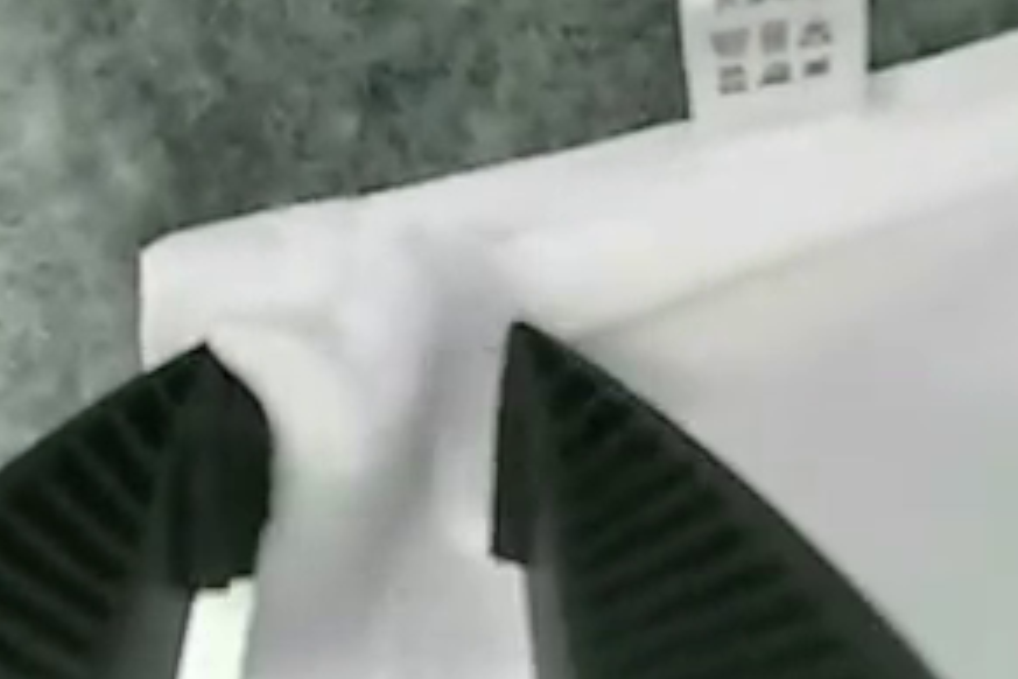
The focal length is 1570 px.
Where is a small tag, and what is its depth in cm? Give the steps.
Pixel: (778, 29)
Endpoints: (682, 53), (866, 30)
Size in the image = √((866 - 682)² + (53 - 30)²) = 185 px
Actual size ≈ 1.5 cm
Distance from the camera = focal length × actual size / size in the image = 1570 × 1.5 / 185 = 12.7 cm
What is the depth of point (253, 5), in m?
0.132
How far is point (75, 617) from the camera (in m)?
0.098
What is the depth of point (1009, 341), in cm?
12.7
